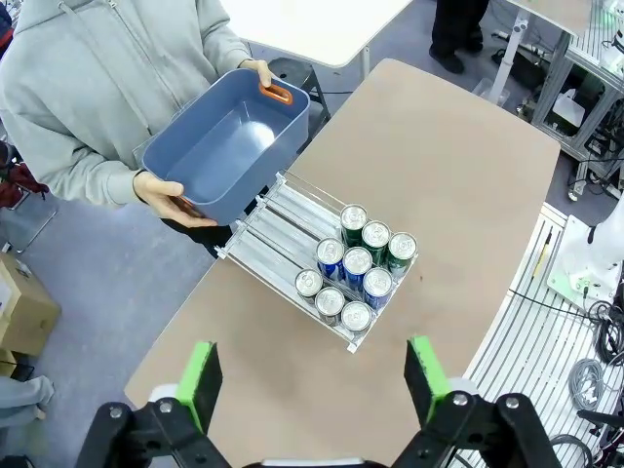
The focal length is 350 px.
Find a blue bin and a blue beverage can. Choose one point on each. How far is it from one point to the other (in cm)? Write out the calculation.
Blue bin: pixel (241, 134), depth ≈ 67.4 cm
Blue beverage can: pixel (330, 249), depth ≈ 62.5 cm
Gap in the image plane ≈ 28.7 cm
Depth gap = 67.4 − 62.5 = 4.9 cm
Distance = √(gap in the image plane² + depth gap²) = √(28.7² + 4.9²) = 29.1 cm
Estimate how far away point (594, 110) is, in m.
1.320
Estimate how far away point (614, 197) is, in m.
1.590
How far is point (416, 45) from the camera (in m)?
2.237
